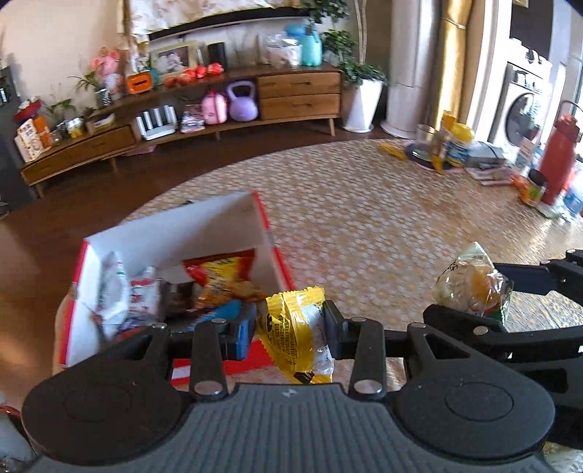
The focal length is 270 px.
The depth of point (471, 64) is 113 cm.
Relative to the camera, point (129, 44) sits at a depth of 115 cm.
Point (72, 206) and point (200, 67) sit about 126 cm from each other.
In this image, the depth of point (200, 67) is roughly 140 cm.
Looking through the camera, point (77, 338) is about 24 cm away.
